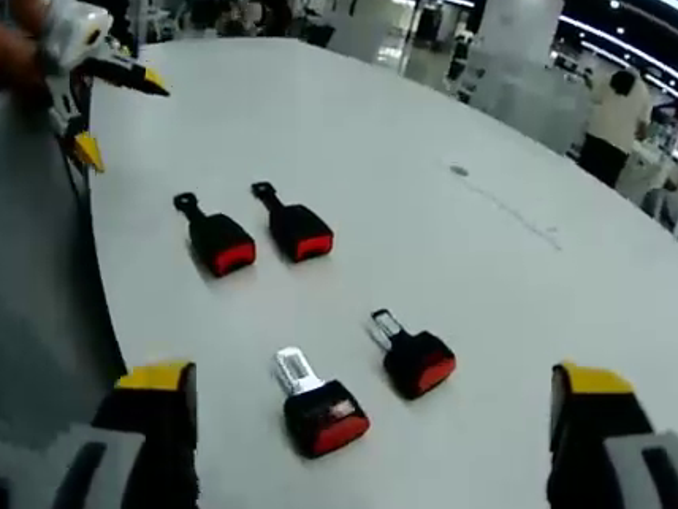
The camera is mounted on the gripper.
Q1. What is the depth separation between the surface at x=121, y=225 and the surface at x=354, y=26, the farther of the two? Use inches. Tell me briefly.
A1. Something like 152.1 inches.

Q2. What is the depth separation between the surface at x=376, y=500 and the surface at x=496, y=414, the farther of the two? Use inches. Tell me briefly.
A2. Something like 2.3 inches.

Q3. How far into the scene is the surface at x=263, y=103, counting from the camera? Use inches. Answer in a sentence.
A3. Its depth is about 27.7 inches.

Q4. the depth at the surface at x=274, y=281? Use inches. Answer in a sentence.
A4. It's about 12.8 inches away.

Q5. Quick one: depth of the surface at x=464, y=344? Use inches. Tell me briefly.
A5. Approximately 11.9 inches.

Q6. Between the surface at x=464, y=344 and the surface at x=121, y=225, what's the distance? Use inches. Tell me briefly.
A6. Somewhere around 15.7 inches.

